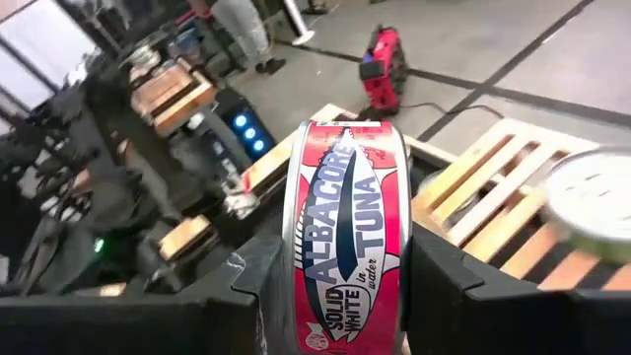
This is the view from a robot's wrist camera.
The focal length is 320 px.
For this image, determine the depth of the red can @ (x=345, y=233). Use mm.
Along the camera's viewing axis, the red can @ (x=345, y=233) is 82 mm out.
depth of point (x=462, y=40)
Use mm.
The camera sees point (x=462, y=40) at a depth of 2400 mm.
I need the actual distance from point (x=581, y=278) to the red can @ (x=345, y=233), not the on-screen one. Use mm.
The 3D distance between point (x=581, y=278) and the red can @ (x=345, y=233) comes to 244 mm.
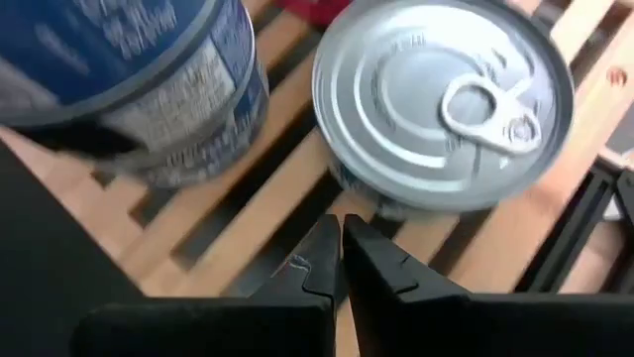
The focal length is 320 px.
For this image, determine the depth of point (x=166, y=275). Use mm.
Along the camera's viewing axis, point (x=166, y=275) is 129 mm out.
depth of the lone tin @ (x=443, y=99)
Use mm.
The camera sees the lone tin @ (x=443, y=99) at a depth of 104 mm.
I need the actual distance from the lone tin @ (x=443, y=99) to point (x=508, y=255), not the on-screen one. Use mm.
The 3D distance between the lone tin @ (x=443, y=99) and point (x=508, y=255) comes to 65 mm.
